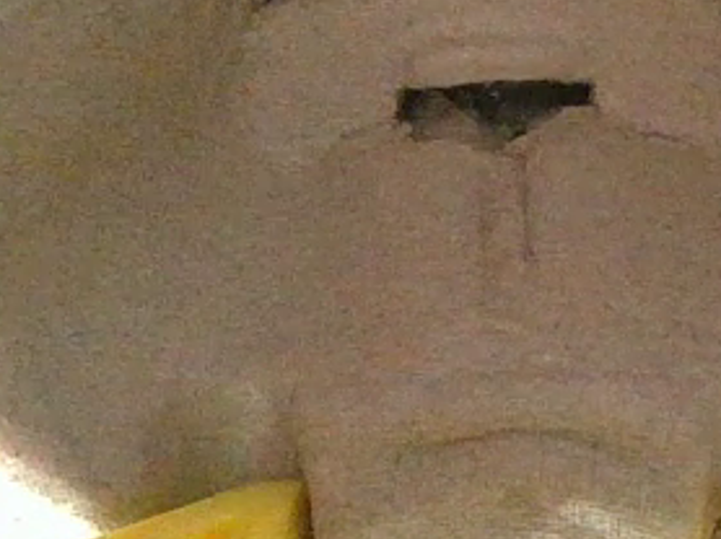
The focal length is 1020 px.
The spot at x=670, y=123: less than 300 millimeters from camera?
yep
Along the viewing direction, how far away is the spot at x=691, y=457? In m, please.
0.08 meters
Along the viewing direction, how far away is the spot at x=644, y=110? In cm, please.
11 centimeters
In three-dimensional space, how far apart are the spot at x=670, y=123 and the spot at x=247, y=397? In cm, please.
5 centimeters
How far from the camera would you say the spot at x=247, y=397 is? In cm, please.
9 centimeters
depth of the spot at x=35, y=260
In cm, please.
9 centimeters
